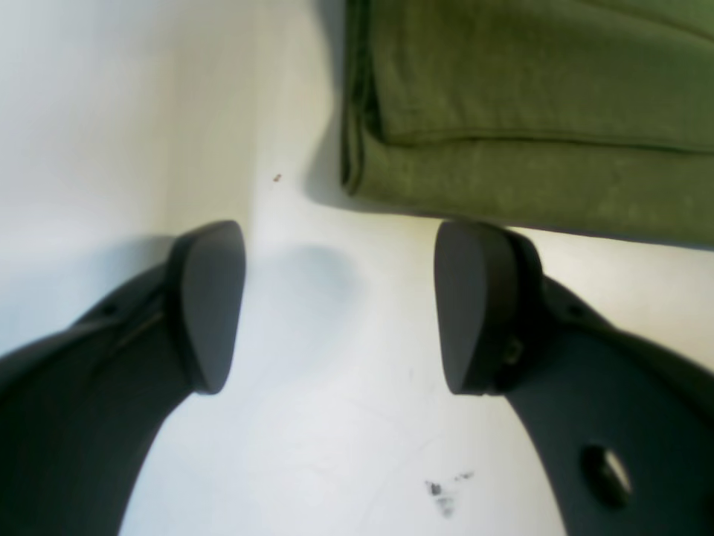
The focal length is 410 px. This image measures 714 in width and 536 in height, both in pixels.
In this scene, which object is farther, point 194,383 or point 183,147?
point 183,147

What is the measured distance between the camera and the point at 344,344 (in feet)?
0.445

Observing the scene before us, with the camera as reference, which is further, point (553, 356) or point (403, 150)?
point (403, 150)

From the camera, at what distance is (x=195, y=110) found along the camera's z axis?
0.428ft

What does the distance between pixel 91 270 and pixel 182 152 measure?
0.045m

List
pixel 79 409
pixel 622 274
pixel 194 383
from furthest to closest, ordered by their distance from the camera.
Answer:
pixel 622 274 > pixel 194 383 > pixel 79 409

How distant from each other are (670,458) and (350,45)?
0.476 ft

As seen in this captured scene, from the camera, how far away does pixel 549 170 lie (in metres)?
0.160

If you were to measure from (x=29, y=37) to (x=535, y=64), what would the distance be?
0.175 meters

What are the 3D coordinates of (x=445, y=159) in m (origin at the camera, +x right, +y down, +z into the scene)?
(0.032, -0.039, 0.147)

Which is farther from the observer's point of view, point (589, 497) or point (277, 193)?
point (277, 193)

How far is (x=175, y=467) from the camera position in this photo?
119mm

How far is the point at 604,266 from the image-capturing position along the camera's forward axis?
0.542ft

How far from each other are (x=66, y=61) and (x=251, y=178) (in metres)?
0.065

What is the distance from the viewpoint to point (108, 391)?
0.220 ft

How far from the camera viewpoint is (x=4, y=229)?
0.375 ft

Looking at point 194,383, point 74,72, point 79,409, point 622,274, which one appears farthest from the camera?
point 622,274

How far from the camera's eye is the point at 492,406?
0.147 metres

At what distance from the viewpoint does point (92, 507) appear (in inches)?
2.58

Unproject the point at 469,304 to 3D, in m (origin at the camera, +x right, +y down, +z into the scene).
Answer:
(0.024, 0.008, 0.086)

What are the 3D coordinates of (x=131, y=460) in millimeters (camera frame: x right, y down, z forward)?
(-42, 36, 74)

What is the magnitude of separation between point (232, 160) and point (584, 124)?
0.460ft

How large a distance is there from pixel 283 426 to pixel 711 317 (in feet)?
0.615
